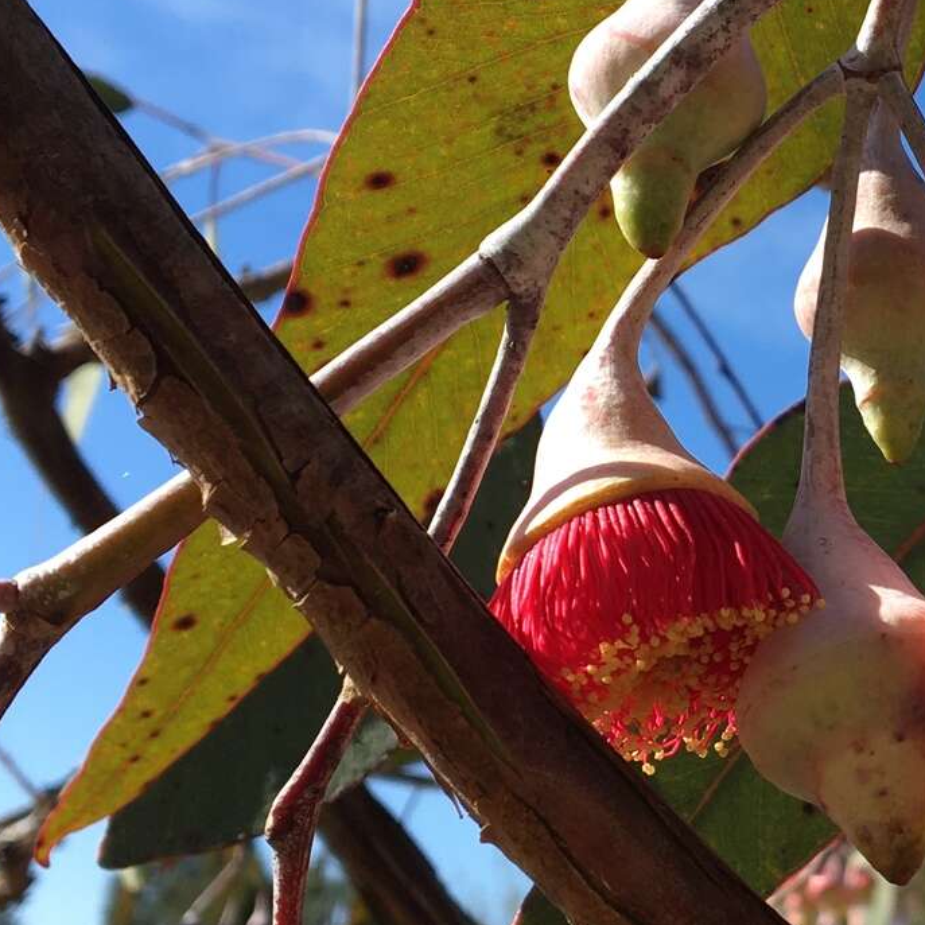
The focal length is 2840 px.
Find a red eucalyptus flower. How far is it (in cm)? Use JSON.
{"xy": [638, 567], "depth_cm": 19.4}
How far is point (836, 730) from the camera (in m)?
0.170
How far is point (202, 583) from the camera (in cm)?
23.6
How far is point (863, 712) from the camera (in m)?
0.170
